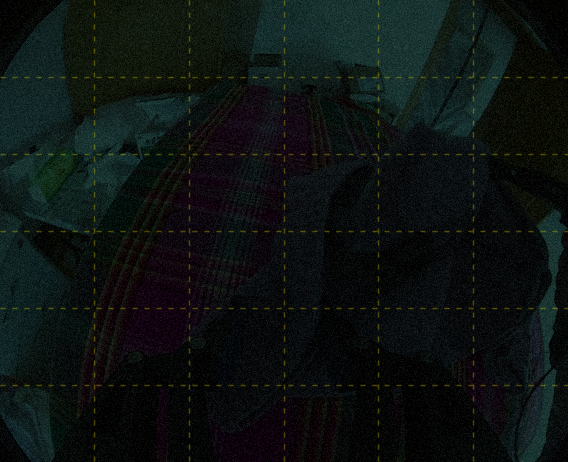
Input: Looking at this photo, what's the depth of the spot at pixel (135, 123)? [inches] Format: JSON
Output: {"answer_in": 13.1}
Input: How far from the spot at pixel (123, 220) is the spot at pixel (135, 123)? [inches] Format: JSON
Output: {"answer_in": 13.9}
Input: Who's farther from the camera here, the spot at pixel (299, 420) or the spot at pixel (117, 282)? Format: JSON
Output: {"answer": "spot at pixel (117, 282)"}
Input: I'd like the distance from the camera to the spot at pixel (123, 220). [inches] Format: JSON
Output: {"answer_in": 5.7}
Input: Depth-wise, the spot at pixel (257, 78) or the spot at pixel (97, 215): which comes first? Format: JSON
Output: {"answer": "spot at pixel (97, 215)"}
